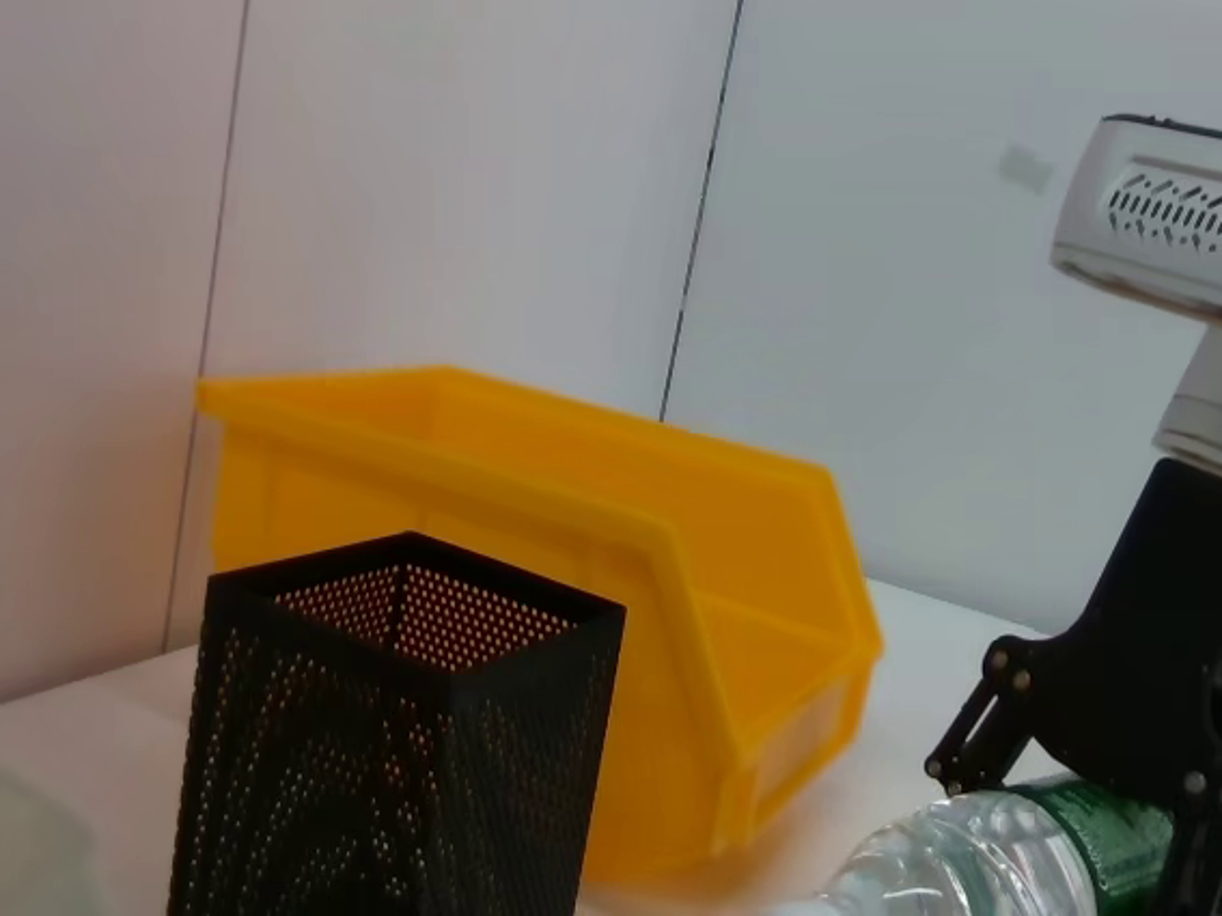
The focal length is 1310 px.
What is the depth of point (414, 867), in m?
0.272
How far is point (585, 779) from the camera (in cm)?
32.0
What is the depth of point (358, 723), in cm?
27.5
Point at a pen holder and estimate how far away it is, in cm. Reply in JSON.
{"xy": [391, 746], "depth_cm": 27.2}
